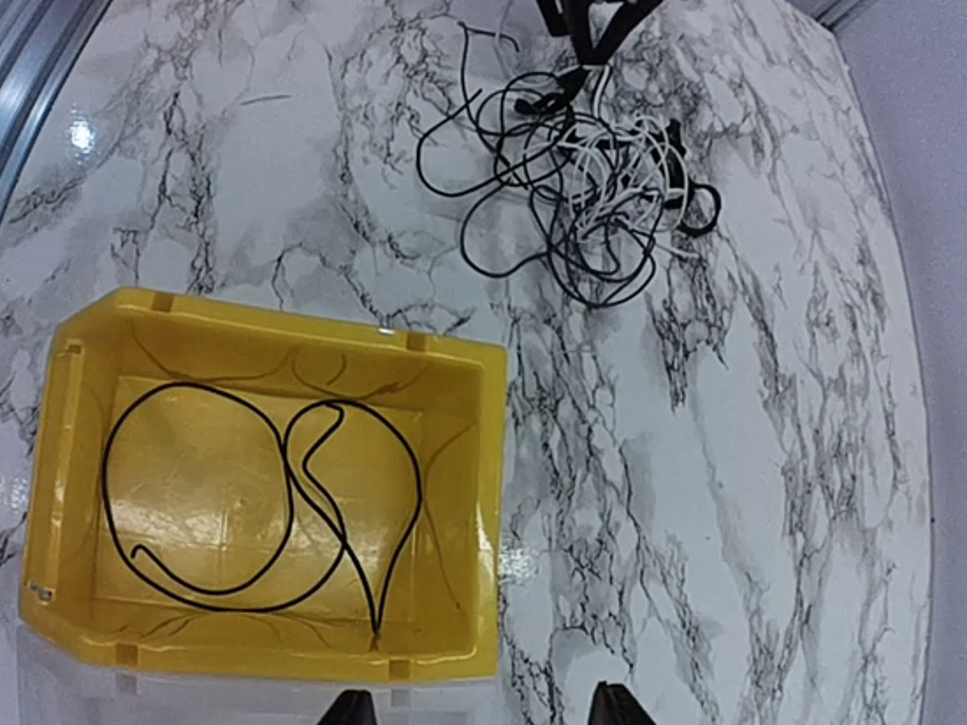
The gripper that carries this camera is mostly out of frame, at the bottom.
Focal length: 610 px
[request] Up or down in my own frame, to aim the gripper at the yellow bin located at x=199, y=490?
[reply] down
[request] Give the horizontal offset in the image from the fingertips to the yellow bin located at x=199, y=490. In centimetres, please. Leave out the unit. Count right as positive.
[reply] -12.1
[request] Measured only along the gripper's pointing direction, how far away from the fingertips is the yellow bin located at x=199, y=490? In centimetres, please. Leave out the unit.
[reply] 14.0
